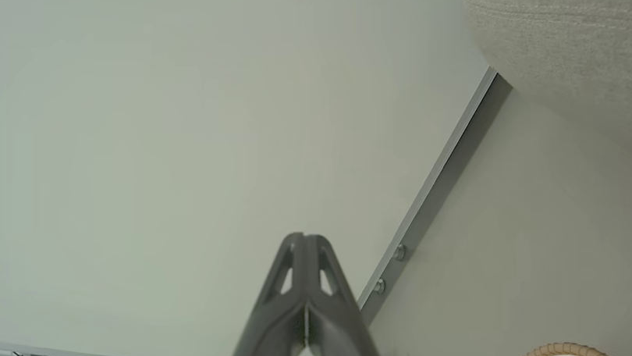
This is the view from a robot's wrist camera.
Roughly how far is point x=601, y=197 from point x=51, y=155 in the actual scene? Answer: ~31.4 in.
What's the depth of point x=601, y=197 in this frame? Answer: ~20.1 in.
Compute the depth of point x=110, y=51 in camera coordinates. Answer: ~21.5 in.
Please tell me the depth of point x=353, y=123 as seen from the camera. Answer: ~26.3 in.
i need the depth for point x=51, y=155 Answer: ~23.0 in.
